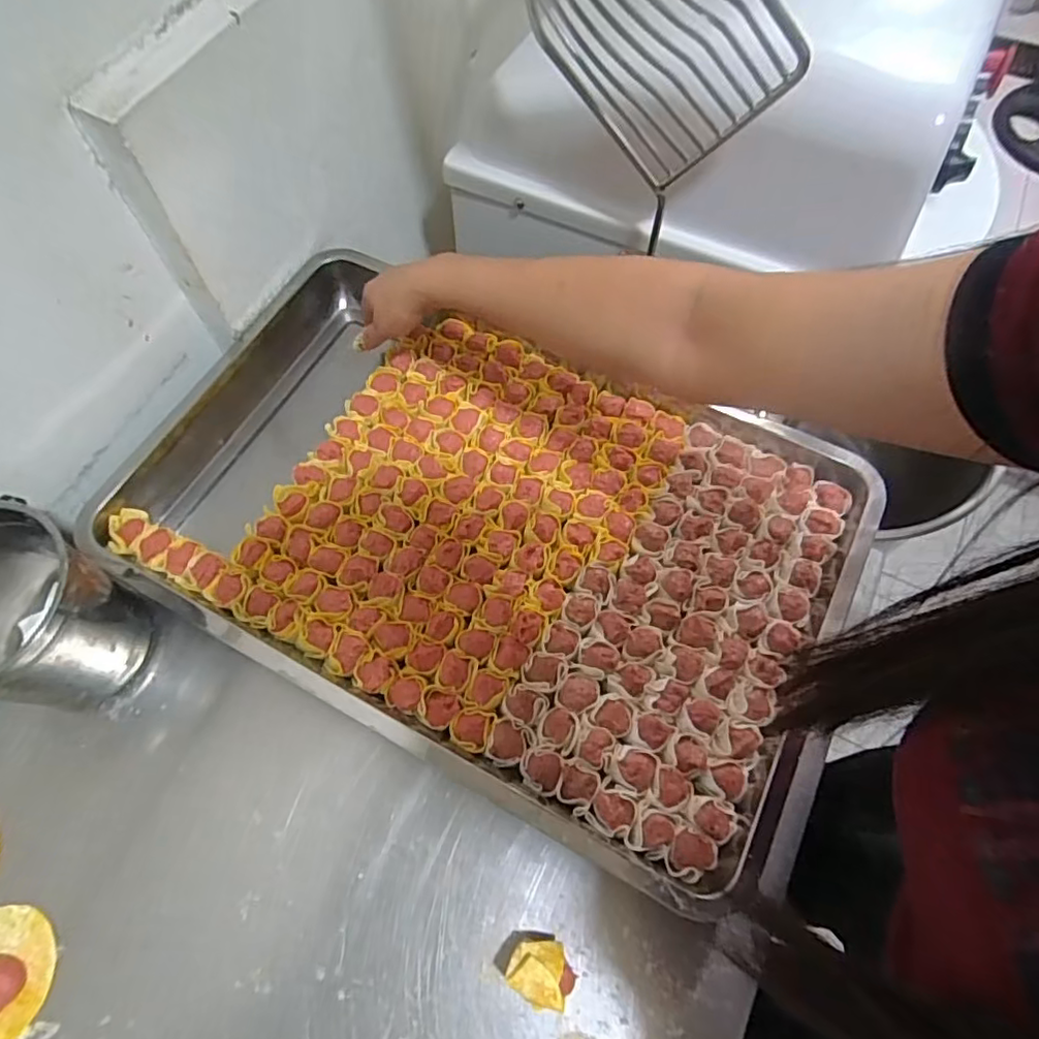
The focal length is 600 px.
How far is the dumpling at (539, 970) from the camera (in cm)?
40.5
